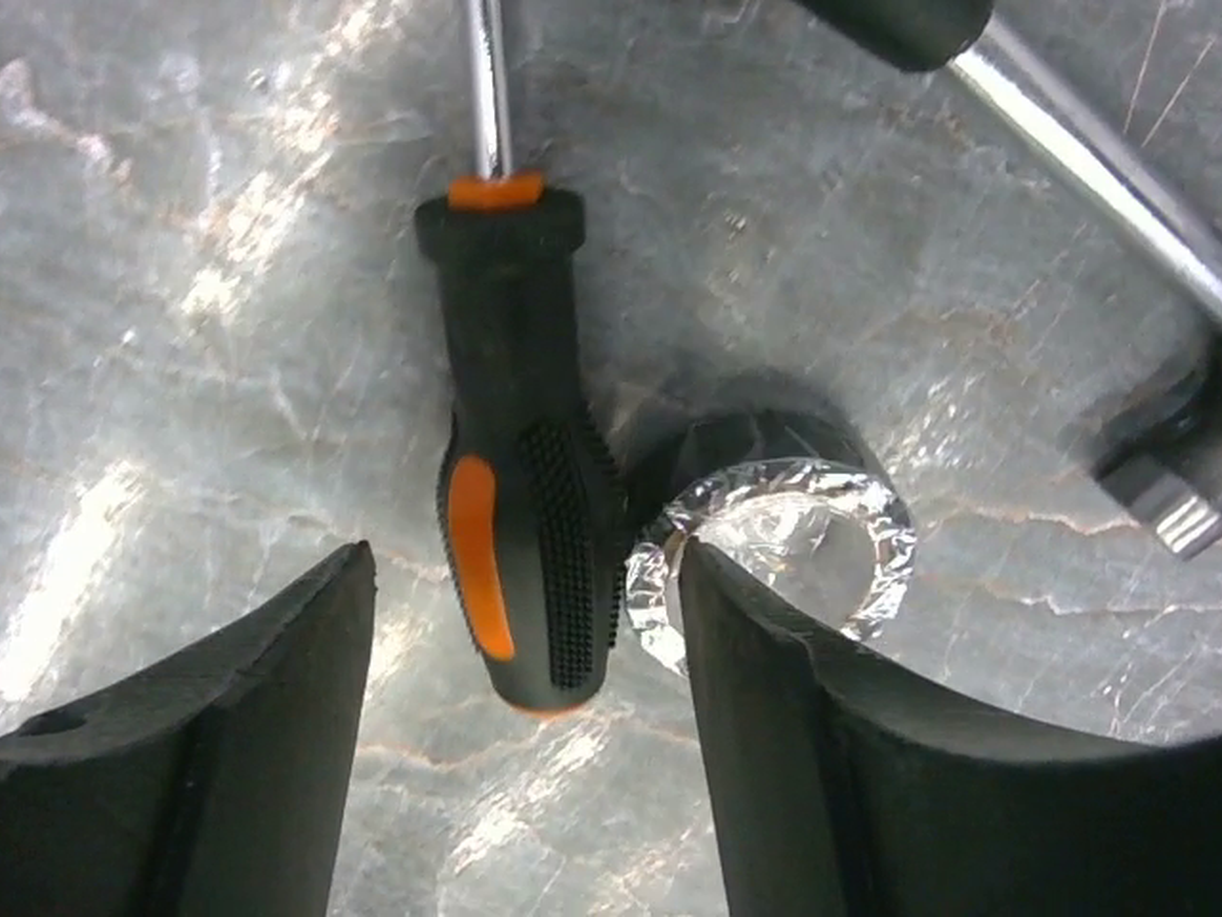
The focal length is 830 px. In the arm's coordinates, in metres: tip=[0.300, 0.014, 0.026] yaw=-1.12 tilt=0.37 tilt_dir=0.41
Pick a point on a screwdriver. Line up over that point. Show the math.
Screwdriver: at (527, 505)
Going straight down, the gripper lands at: (527, 564)
Offset right in the picture ≈ 0.000 m
Offset up in the picture ≈ 0.019 m
Picture right, in the arm's axes = (cos(yaw), sin(yaw)) = (cos(-1.12), sin(-1.12)) = (0.436, -0.900)
Picture up, in the arm's axes = (-sin(yaw), cos(yaw)) = (0.900, 0.436)
Move = offset right · picture right + offset up · picture up = 0.000 · (0.436, -0.900) + 0.019 · (0.900, 0.436) = (0.017, 0.008) m
New position = tip + move = (0.300, 0.014) + (0.017, 0.008) = (0.317, 0.022) m
Length of the move = √(0.017² + 0.008²) = 0.019 m
Lined up before the move (within 0.02 m)? 0.019 < 0.02, so yes
